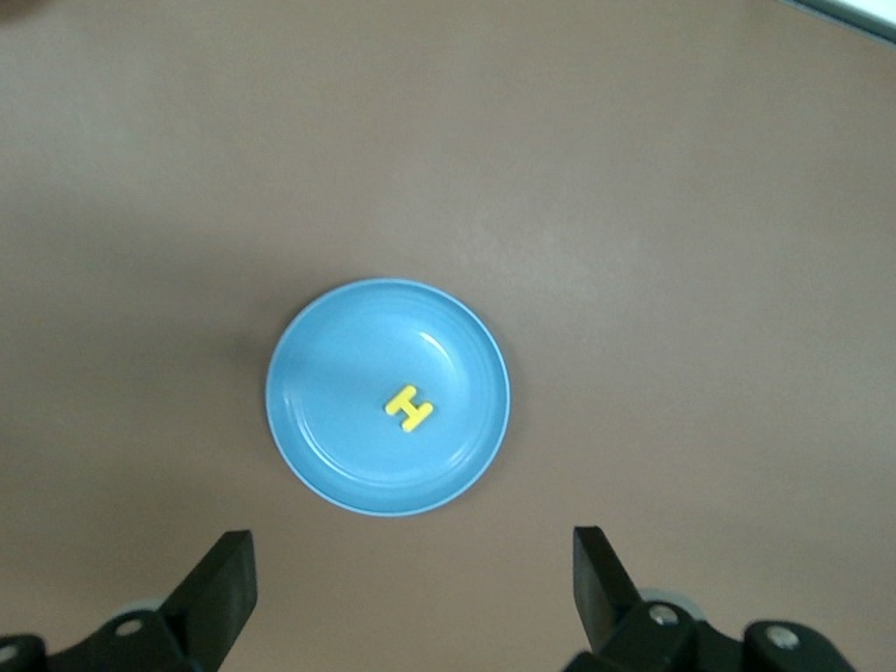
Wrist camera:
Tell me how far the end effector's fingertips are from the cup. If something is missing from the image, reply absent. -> absent
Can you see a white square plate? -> No.
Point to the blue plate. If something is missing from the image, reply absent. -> (x=331, y=406)
